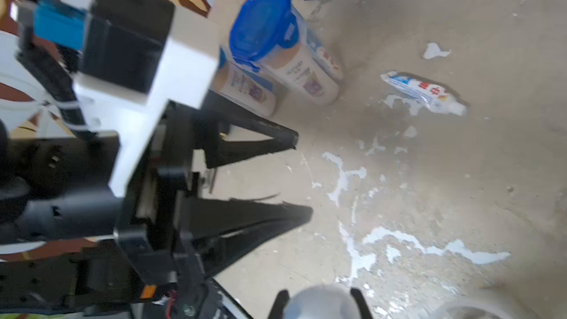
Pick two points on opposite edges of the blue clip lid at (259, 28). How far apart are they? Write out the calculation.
Real size ≈ 8.5 cm
Edges: (229, 48), (291, 7)
Size in pixels = √((291 − 229)² + (48 − 7)²) = 74 px
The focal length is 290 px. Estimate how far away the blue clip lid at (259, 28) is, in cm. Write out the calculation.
Depth = focal length × real size / size in pixels = 290 × 8.5 / 74 = 33.3 cm
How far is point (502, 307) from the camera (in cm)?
25.2
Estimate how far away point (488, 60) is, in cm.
31.6
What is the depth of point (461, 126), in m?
0.312
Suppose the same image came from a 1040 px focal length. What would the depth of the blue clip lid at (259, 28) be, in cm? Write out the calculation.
Depth = focal length × real size / size in pixels = 1040 × 8.5 / 74 = 119.5 cm
